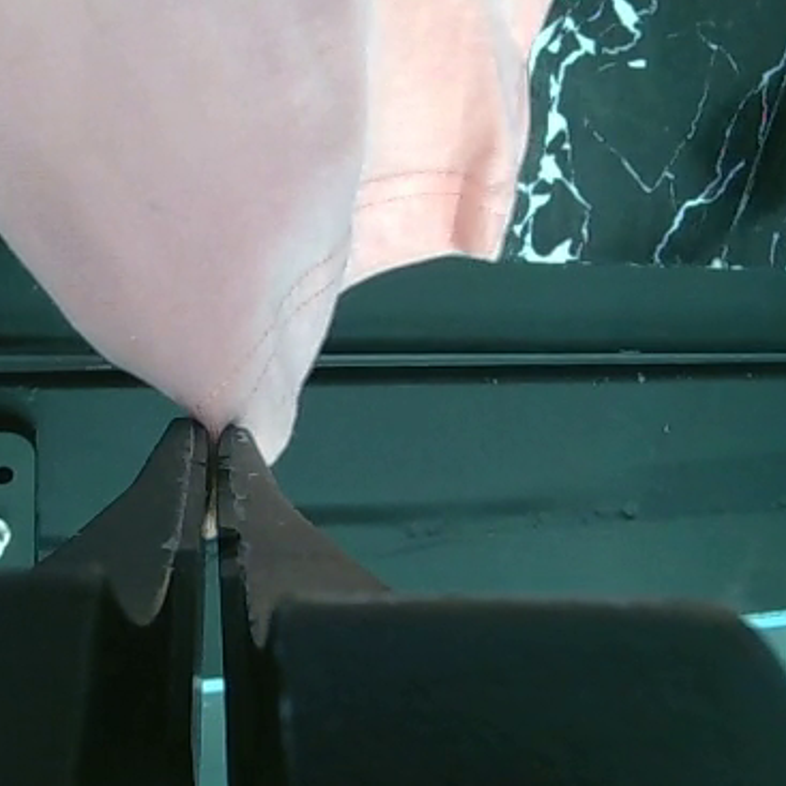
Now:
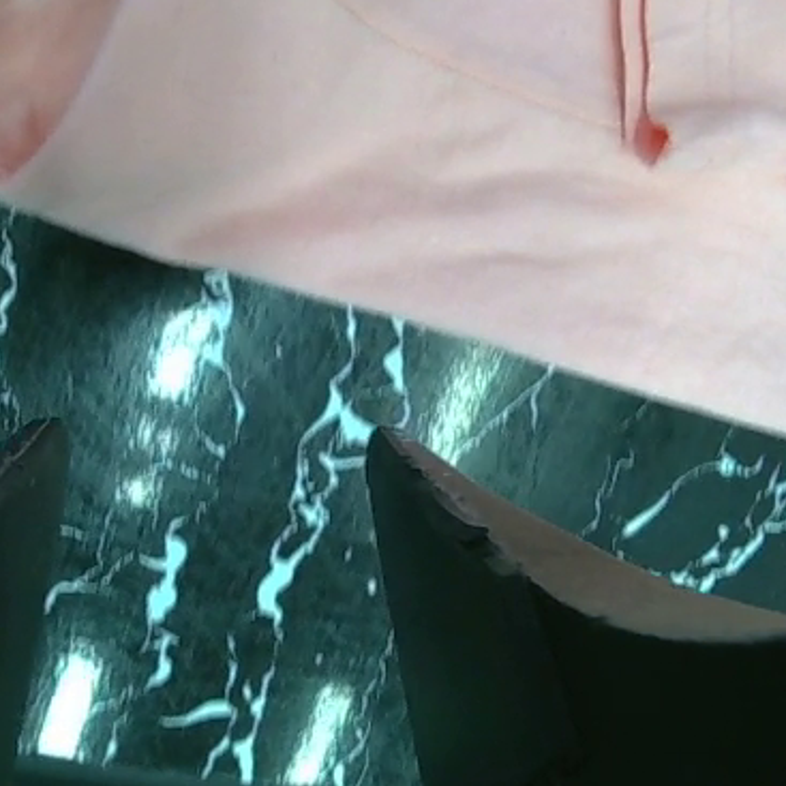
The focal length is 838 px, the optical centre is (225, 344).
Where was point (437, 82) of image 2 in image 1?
out of view
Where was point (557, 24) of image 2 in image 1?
out of view
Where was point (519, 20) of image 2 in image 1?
out of view
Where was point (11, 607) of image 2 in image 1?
on the gripper
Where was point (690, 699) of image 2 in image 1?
on the gripper
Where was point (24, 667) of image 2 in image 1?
on the gripper
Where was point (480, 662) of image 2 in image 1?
on the gripper
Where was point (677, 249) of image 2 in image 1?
out of view
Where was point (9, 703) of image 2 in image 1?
on the gripper
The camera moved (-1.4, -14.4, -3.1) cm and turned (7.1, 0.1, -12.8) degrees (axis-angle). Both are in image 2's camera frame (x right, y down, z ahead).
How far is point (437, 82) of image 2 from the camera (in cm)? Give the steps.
Same point in image 1: out of view, so can't triangulate
Depth by eye ≈ 20.5 cm
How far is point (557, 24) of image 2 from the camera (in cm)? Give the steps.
Same point in image 1: out of view, so can't triangulate
Depth by eye ≈ 20.6 cm
